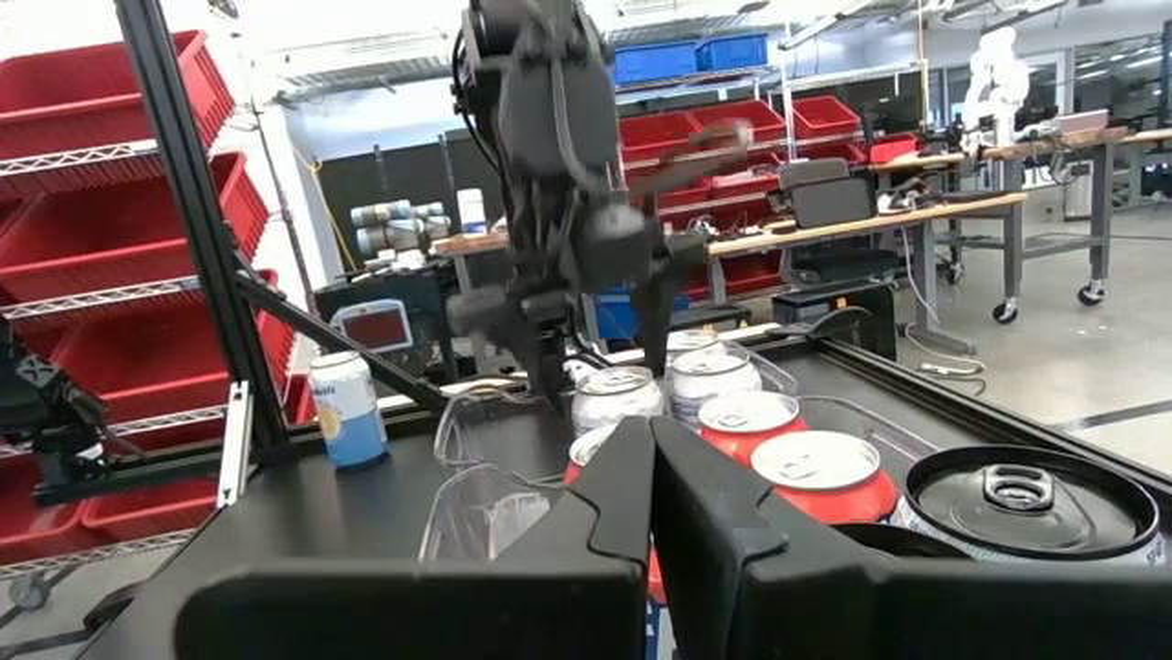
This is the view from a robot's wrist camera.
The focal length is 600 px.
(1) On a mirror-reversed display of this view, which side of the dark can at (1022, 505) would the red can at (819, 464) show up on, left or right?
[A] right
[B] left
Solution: A
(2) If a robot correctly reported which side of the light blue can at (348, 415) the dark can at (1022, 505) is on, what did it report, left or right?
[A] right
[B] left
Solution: A
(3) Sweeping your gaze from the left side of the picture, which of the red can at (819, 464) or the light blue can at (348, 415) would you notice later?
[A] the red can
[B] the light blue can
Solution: A
